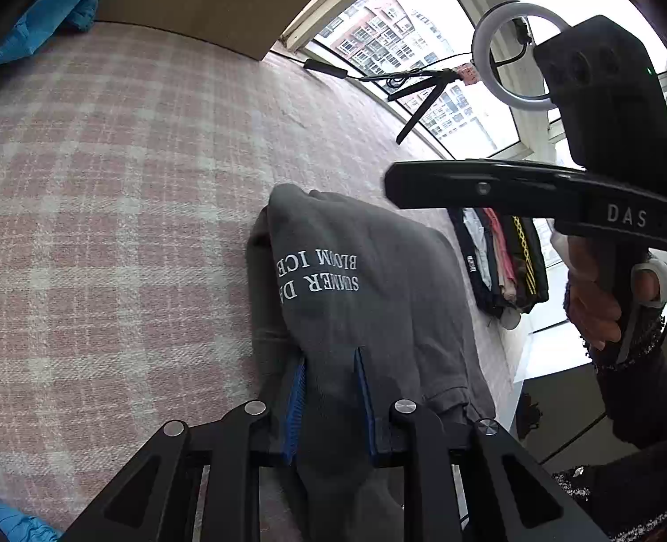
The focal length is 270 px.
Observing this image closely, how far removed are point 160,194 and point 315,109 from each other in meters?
0.222

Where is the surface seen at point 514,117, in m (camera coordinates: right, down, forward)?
(0.560, -0.483, 0.611)

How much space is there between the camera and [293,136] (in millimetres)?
213

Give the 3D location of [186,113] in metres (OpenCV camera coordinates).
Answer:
(-0.094, -0.102, 0.136)

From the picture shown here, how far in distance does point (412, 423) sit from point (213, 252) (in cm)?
11.0

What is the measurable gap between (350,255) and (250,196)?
6.8 centimetres

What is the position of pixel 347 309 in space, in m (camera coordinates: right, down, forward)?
(0.007, 0.019, 0.136)

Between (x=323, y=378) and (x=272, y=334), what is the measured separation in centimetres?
3.5

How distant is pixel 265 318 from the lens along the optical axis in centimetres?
13.0

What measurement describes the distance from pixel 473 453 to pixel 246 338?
10.2 cm

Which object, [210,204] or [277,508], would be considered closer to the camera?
[277,508]

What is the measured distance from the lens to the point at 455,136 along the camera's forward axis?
0.738 m

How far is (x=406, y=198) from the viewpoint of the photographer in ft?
0.376

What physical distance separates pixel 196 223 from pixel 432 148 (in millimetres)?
734

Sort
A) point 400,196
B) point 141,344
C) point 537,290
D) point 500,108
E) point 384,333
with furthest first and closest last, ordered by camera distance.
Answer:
point 500,108 > point 537,290 > point 384,333 > point 400,196 > point 141,344

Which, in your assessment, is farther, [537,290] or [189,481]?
[537,290]

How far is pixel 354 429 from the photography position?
10.9 centimetres

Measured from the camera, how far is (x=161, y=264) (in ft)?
0.328

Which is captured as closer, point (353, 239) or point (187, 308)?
point (187, 308)

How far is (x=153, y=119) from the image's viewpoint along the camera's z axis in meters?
0.116

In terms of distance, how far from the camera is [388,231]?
187mm

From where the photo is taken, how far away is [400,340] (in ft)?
0.525

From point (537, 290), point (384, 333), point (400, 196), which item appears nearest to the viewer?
point (400, 196)
